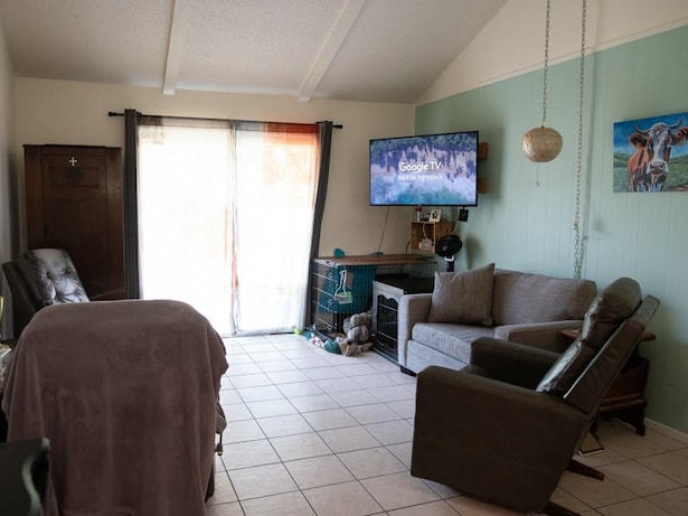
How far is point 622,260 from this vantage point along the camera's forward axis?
12.3ft

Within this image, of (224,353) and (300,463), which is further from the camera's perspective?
(300,463)

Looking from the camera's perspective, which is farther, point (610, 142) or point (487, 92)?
point (487, 92)

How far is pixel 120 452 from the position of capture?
6.72 feet

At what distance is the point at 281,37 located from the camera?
4.71m

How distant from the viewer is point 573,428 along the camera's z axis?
2.38 metres

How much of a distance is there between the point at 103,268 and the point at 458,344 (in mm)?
2929

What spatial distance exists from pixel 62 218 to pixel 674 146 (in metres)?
4.38

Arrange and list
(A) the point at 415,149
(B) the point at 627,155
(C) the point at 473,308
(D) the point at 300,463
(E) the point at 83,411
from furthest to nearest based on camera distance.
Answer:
1. (A) the point at 415,149
2. (C) the point at 473,308
3. (B) the point at 627,155
4. (D) the point at 300,463
5. (E) the point at 83,411

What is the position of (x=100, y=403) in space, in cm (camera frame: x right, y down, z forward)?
(-85, 50, 200)

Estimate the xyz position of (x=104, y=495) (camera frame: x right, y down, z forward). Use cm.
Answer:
(-85, 84, 204)

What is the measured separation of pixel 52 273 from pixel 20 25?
6.08ft

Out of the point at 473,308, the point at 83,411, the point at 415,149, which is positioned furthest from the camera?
the point at 415,149

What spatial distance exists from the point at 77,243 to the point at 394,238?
10.3 ft

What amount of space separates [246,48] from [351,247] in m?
2.27

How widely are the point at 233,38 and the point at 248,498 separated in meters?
3.54

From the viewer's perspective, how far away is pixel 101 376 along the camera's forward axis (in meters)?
1.98

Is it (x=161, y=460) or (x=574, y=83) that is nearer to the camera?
(x=161, y=460)

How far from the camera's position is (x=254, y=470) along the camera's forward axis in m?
2.93

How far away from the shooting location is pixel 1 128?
13.8ft

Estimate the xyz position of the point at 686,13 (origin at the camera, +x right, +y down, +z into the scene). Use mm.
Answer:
(1935, -1379, 3273)

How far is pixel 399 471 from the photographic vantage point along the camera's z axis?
2947 mm

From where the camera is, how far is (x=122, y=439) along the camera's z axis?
205 cm
